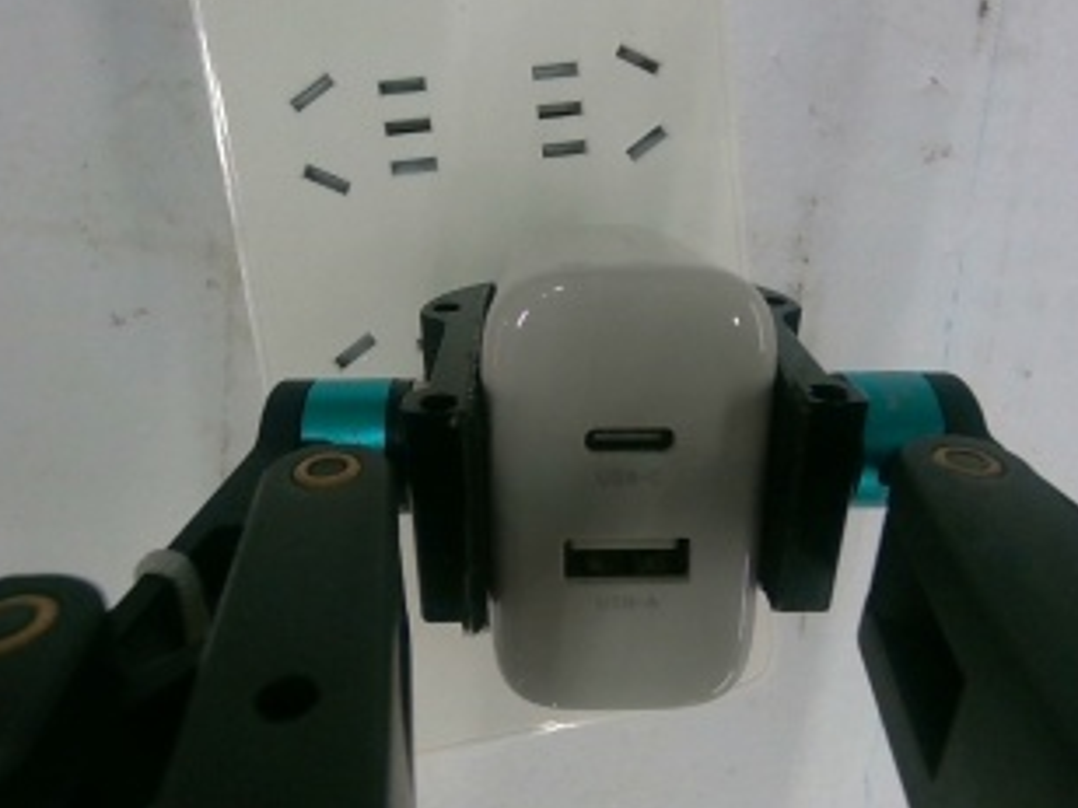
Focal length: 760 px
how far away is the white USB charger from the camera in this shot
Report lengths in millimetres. 91 mm
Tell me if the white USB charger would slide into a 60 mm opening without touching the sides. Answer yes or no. yes
